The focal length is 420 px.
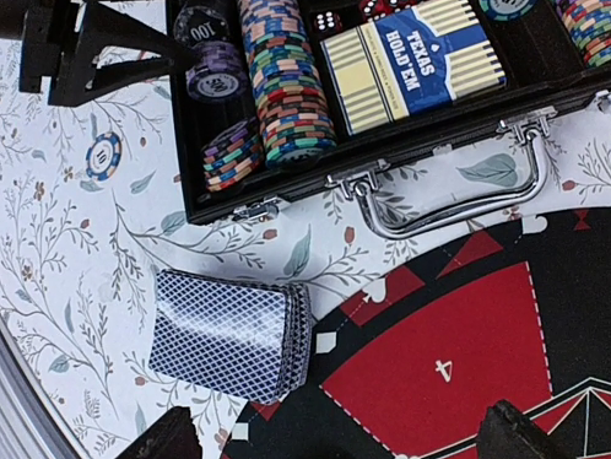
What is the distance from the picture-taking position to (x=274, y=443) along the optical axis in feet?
0.769

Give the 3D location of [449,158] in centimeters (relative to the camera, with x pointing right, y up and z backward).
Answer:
(8.1, 4.0, -22.4)

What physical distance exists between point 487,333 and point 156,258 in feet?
0.713

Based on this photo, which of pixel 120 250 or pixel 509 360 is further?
pixel 120 250

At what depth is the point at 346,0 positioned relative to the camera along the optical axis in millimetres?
240

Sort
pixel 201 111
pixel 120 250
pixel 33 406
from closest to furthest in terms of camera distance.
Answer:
pixel 201 111 → pixel 120 250 → pixel 33 406

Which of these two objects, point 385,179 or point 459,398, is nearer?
point 459,398

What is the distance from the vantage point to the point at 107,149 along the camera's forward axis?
30.8 centimetres

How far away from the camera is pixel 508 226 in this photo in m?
0.206

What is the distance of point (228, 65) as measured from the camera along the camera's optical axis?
234 millimetres

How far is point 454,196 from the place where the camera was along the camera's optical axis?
0.220 m

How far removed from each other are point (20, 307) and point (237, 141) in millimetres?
285

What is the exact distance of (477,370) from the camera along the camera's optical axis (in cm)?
20.2

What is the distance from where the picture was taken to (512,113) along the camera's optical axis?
0.184 m

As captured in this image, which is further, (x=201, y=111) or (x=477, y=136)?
(x=201, y=111)

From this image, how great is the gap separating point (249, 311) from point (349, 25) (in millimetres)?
178

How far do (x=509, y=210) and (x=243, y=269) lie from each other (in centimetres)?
16.0

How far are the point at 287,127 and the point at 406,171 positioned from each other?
0.073 meters

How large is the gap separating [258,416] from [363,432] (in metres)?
0.066

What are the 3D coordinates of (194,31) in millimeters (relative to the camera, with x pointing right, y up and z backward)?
(-73, 126, -242)

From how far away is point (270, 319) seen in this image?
216 mm

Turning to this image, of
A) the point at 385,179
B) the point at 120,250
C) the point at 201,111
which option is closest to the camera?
the point at 385,179

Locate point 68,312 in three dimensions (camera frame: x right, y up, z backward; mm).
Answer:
(-198, -70, -307)
